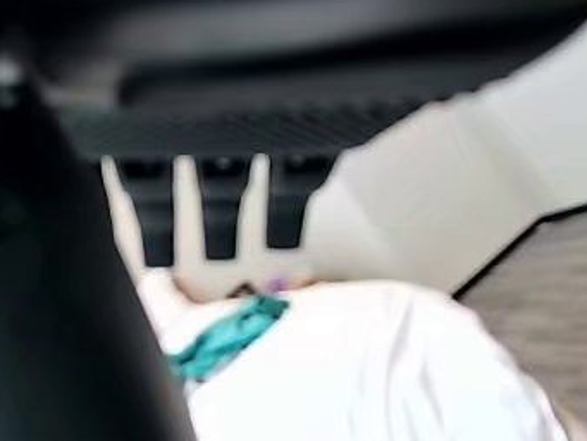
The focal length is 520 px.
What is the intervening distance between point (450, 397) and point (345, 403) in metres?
0.136

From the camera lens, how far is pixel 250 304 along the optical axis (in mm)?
1016

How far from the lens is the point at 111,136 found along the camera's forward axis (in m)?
0.076

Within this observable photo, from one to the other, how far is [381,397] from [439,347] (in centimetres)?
11.0

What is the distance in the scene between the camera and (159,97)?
60 millimetres

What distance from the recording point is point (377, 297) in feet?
2.732

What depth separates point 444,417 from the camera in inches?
27.16

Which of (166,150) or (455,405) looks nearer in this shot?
(166,150)

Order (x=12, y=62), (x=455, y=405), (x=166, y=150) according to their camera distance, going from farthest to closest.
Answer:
(x=455, y=405)
(x=166, y=150)
(x=12, y=62)

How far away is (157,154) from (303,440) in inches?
26.05

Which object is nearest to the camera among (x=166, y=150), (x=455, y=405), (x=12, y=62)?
(x=12, y=62)

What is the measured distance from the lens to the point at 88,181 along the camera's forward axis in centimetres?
6.4

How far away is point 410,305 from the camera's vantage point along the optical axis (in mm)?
789

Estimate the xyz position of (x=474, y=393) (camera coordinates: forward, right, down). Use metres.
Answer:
(0.709, 0.236, 0.231)

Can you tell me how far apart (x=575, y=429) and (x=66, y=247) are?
2.672 ft

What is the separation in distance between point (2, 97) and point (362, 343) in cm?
72.8

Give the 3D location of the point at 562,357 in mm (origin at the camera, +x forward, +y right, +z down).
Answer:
(1596, 767, 402)

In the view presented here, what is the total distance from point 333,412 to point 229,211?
0.606 metres

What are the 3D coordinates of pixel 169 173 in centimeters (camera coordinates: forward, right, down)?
(12.6, -3.1, -1.2)

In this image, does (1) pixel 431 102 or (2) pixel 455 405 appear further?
(2) pixel 455 405

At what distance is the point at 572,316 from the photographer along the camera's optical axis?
1773mm

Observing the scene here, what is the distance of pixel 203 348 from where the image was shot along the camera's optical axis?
3.143 ft
